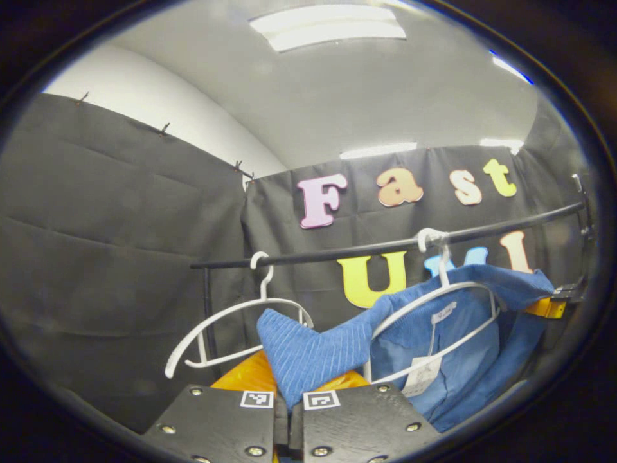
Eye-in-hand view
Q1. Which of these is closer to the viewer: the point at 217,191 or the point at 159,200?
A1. point at 159,200

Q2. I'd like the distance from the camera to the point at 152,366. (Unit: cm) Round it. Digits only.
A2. 46

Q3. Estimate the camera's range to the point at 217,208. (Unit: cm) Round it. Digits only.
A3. 110

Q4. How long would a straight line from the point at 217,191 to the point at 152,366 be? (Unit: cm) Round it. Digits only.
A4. 113

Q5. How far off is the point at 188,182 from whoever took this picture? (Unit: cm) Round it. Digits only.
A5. 97

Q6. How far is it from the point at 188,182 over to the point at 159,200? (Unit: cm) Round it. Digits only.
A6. 25

